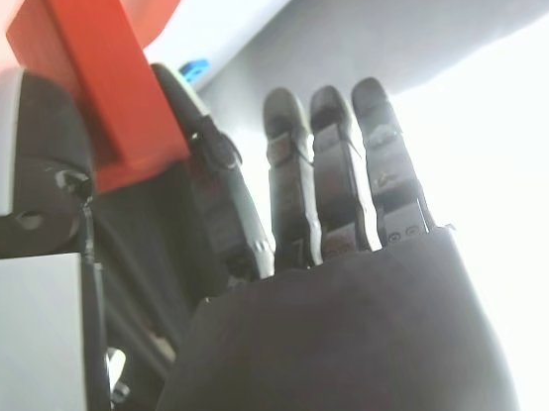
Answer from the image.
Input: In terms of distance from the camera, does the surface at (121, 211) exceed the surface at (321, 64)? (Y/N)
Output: Y
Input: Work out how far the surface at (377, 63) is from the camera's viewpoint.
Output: 0.305 m
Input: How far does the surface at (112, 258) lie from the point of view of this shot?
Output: 0.689 m
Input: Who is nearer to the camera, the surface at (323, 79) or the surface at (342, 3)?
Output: the surface at (342, 3)
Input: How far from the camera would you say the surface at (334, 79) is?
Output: 0.335 m
